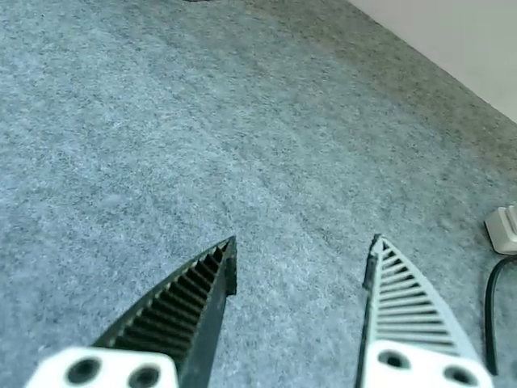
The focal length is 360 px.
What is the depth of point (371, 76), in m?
0.379
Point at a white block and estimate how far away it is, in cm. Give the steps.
Pixel: (505, 229)
Opposite edges: (500, 207), (500, 253)
Span in pixels = 253 - 207 = 46 px
Physical span ~ 3.4 cm
Depth = focal length * physical span / span in pixels = 360 * 3.4 / 46 = 26.6 cm
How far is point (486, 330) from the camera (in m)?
0.218
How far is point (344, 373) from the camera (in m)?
0.184
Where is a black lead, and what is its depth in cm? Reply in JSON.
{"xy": [490, 310], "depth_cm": 22.5}
